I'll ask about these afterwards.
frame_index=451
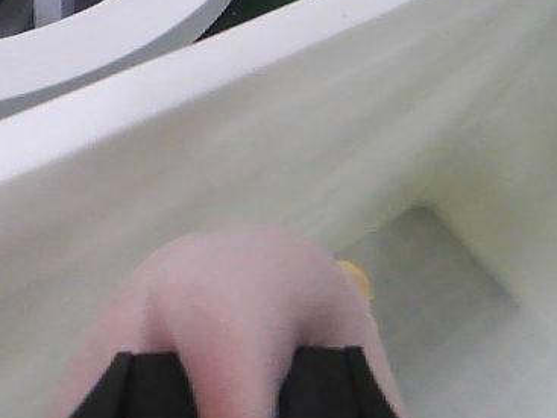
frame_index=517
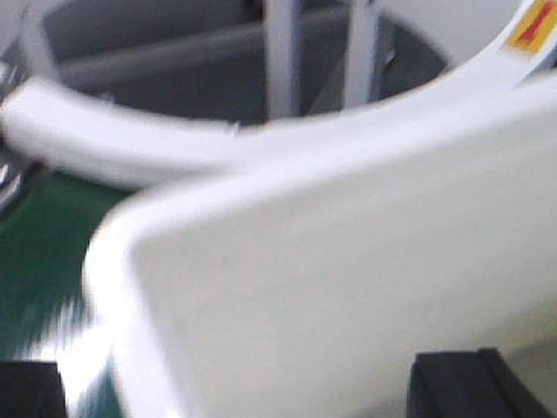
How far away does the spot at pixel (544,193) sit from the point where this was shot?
30.9 cm
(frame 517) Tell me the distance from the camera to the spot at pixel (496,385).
9.8 cm
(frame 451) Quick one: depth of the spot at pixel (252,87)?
16.4 cm
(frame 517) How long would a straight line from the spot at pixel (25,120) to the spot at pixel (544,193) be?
37.3 cm
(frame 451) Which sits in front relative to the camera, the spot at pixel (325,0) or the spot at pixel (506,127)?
the spot at pixel (325,0)
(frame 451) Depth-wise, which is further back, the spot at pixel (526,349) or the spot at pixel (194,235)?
the spot at pixel (526,349)
